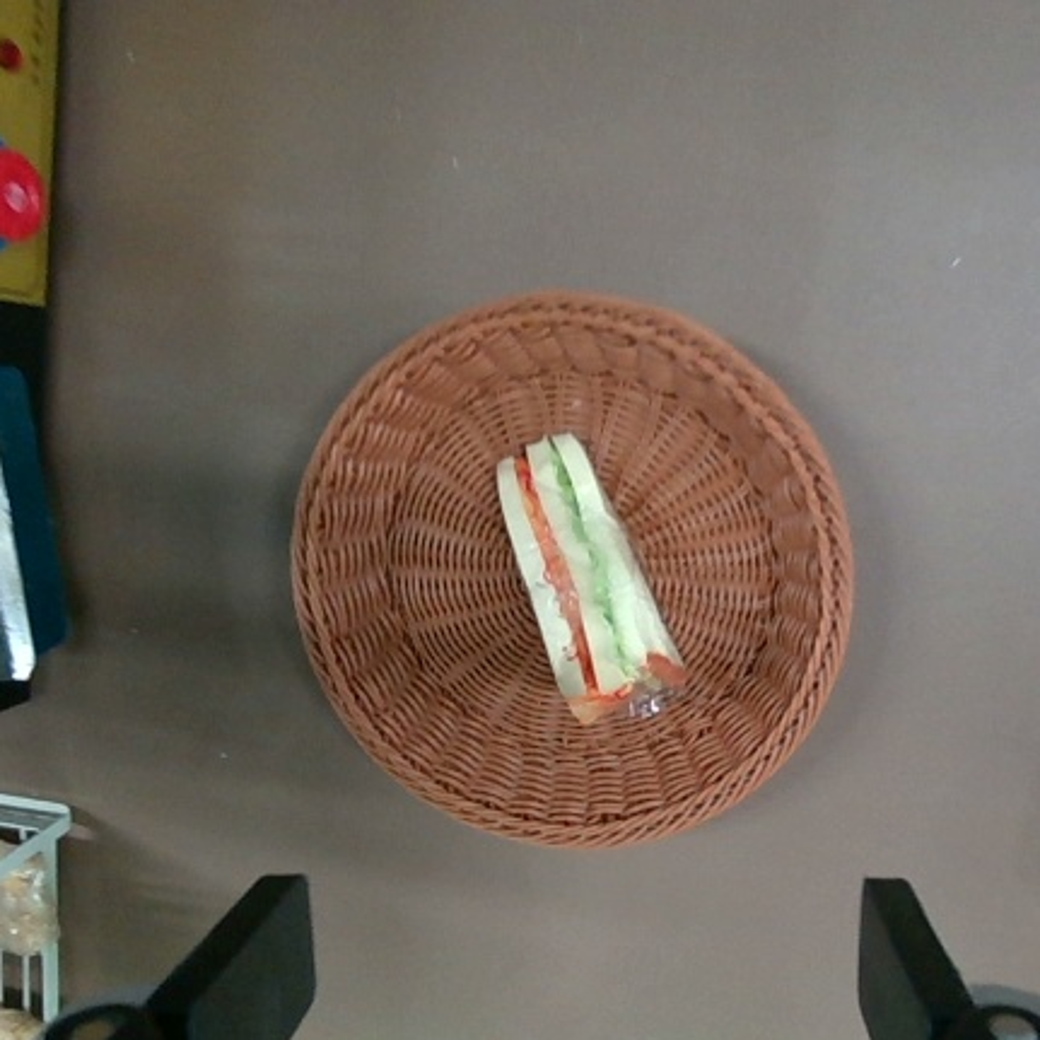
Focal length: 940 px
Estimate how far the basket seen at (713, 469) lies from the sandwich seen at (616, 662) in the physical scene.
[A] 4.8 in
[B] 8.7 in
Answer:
A
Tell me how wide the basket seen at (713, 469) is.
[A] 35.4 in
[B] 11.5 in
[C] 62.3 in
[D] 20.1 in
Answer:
B
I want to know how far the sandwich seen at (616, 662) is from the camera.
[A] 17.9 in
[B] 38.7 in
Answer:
A
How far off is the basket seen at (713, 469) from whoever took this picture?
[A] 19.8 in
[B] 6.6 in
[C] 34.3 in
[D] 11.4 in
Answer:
A
